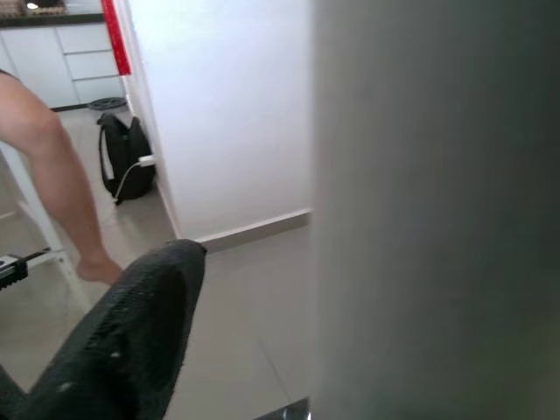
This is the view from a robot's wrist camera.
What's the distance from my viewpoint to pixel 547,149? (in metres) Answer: Approximately 0.086 m
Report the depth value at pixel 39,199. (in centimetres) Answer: Approximately 89.9 cm
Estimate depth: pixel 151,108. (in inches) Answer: Approximately 40.1 in
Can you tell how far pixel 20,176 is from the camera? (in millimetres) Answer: Approximately 920 mm
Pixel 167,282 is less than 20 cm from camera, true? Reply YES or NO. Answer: YES
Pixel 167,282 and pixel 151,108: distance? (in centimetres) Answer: Approximately 105.1 cm
